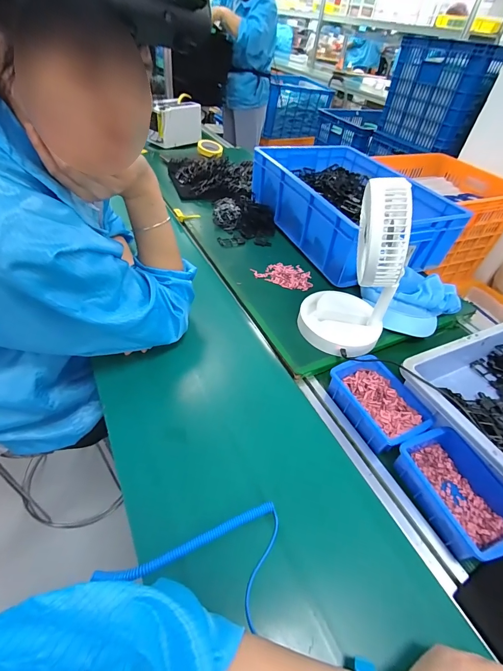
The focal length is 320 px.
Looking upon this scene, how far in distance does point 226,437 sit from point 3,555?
970 mm

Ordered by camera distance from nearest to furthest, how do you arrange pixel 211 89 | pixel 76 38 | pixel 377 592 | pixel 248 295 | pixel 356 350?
1. pixel 76 38
2. pixel 377 592
3. pixel 356 350
4. pixel 248 295
5. pixel 211 89

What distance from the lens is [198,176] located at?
1031 mm

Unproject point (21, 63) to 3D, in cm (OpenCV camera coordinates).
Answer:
(-21.7, -25.6, 30.6)

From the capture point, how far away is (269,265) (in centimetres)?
77.9

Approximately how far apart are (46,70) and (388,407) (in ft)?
1.934

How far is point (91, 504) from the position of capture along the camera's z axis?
1.081 metres

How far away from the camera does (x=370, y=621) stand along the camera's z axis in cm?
34.7

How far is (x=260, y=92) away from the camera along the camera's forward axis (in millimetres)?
1930

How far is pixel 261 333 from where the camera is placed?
2.066 feet

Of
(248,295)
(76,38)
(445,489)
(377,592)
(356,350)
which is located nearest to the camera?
(76,38)

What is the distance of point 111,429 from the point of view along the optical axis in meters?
0.464

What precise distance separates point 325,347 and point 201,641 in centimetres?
43.8

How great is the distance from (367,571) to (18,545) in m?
1.088

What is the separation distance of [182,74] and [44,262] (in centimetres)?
205.4

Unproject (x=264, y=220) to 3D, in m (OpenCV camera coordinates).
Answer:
(0.037, -0.325, 0.918)

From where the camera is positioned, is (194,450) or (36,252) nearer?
(36,252)

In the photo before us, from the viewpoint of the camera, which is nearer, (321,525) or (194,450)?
(321,525)

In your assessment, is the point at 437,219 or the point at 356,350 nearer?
the point at 356,350

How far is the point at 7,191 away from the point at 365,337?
55.7 centimetres

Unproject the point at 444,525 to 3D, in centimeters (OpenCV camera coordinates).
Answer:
(24.3, 23.9, 40.8)

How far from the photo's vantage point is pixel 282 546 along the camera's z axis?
38.8cm

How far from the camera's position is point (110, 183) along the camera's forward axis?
1.278 ft
